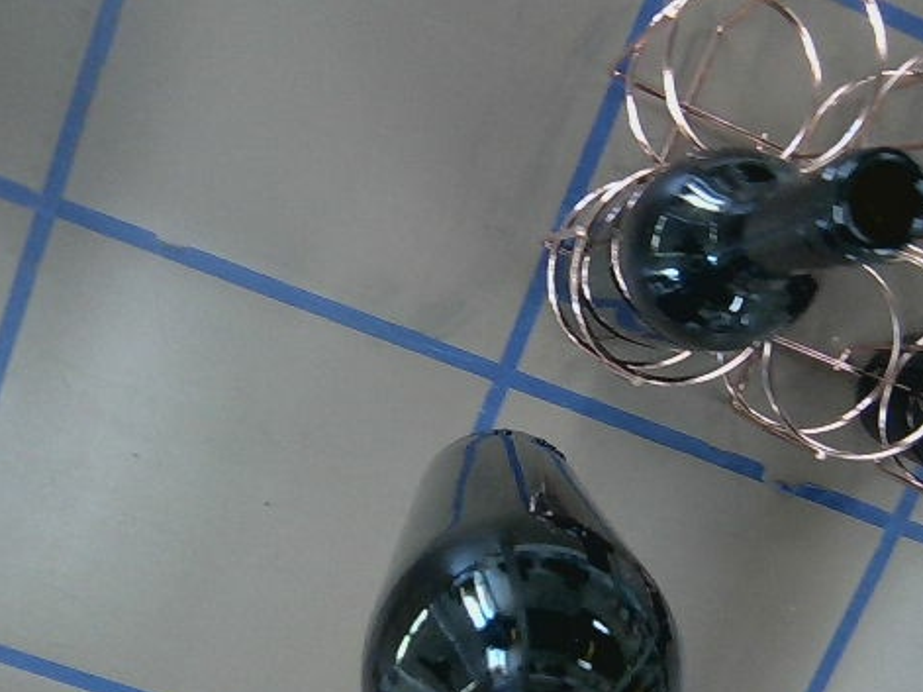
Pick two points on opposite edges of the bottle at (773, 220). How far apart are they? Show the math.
Real size ≈ 5.7 cm
Endpoints: (771, 157), (777, 332)
Apparent size = sqrt((777 - 771)^2 + (332 - 157)^2) = 175 px
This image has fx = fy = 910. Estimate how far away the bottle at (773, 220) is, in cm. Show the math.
Depth = focal length * real size / apparent size = 910 * 5.7 / 175 = 29.6 cm
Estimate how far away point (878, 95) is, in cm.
47.0
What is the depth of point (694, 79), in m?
0.462
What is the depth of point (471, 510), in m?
0.214
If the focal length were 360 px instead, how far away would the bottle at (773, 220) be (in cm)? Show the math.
Depth = focal length * real size / apparent size = 360 * 5.7 / 175 = 11.7 cm
